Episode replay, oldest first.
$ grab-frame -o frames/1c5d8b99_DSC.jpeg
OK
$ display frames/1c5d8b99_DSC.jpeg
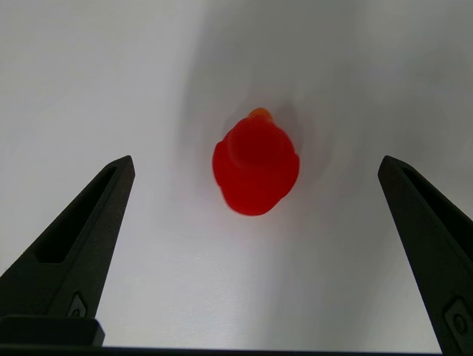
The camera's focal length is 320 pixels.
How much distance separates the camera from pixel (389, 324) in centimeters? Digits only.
18.9
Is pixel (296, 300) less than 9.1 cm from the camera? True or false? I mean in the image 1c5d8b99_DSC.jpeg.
false
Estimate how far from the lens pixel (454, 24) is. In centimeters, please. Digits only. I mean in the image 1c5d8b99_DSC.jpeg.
20.1
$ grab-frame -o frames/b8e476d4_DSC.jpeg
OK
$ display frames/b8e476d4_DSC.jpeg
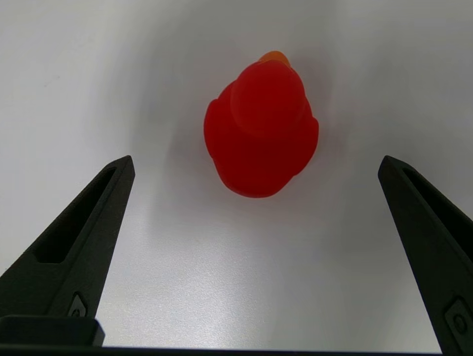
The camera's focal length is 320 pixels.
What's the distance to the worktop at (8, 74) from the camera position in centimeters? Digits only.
16.7
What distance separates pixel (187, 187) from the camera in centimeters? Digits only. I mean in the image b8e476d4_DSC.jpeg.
16.4
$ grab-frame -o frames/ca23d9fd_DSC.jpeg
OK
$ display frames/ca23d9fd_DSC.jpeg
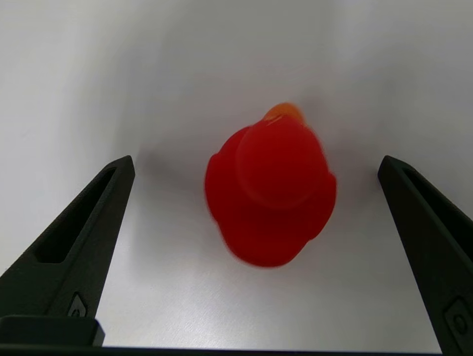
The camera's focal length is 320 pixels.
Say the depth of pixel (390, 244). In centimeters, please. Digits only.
14.6
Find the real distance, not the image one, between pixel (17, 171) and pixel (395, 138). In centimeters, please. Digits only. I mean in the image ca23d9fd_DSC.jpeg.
17.7
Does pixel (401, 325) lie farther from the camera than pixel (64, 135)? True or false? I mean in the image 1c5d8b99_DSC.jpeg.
false
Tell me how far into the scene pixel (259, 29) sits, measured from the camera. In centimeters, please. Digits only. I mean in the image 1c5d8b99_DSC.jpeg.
21.3
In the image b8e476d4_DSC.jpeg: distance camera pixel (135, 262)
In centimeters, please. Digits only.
16.1
